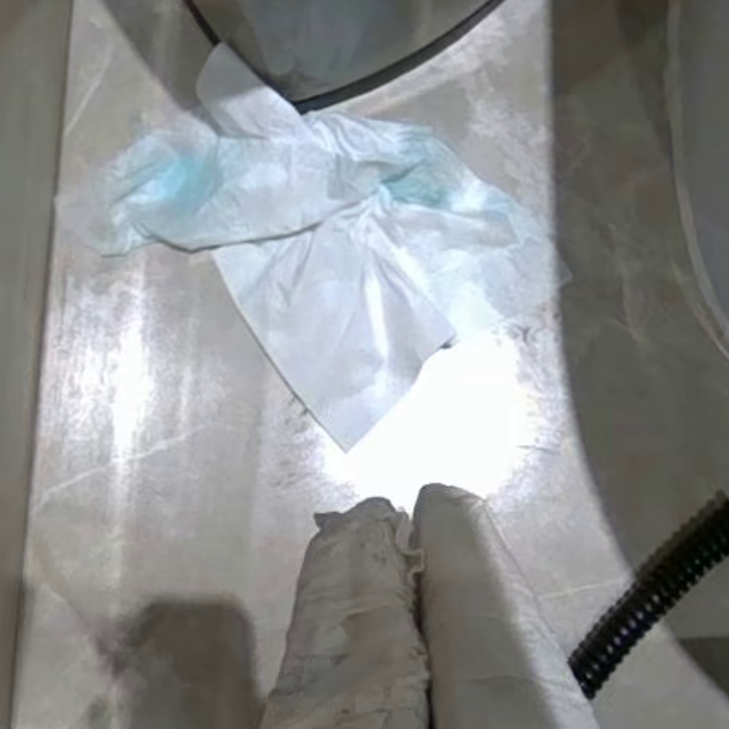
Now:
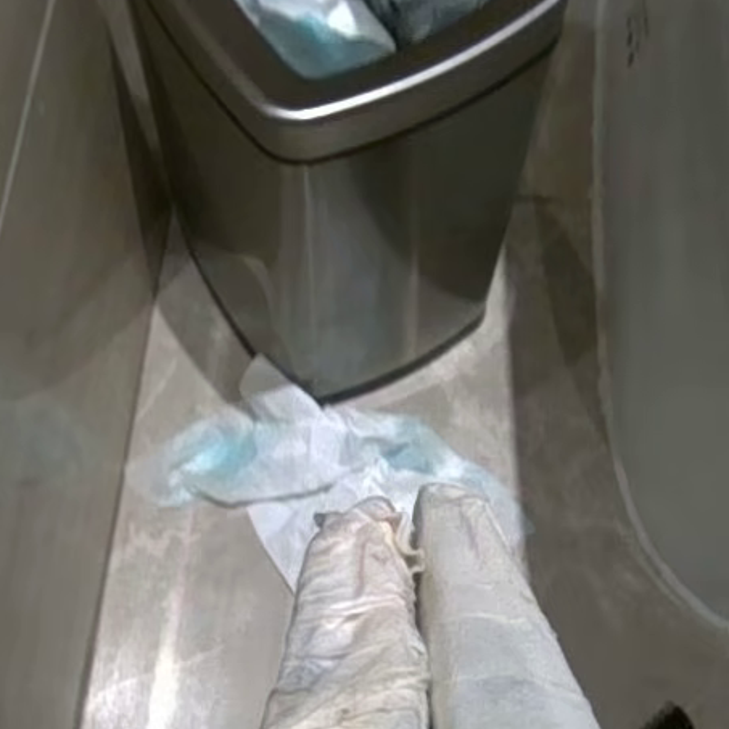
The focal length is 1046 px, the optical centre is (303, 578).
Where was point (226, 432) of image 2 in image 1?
[181, 151]
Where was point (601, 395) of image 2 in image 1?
[666, 90]
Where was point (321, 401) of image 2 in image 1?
[302, 106]
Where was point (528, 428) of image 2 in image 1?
[570, 140]
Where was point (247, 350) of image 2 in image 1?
[204, 31]
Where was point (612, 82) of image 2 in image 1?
out of view
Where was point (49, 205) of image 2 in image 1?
out of view
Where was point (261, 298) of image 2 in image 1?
out of view
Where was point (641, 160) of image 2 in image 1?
out of view
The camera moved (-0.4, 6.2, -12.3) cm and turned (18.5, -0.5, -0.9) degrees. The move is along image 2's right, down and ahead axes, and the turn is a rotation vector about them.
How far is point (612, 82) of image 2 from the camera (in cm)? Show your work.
In image 1: out of view, so can't triangulate
Estimated depth ≈ 78.4 cm
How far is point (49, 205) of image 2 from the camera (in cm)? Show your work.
In image 1: out of view, so can't triangulate
Estimated depth ≈ 55.1 cm
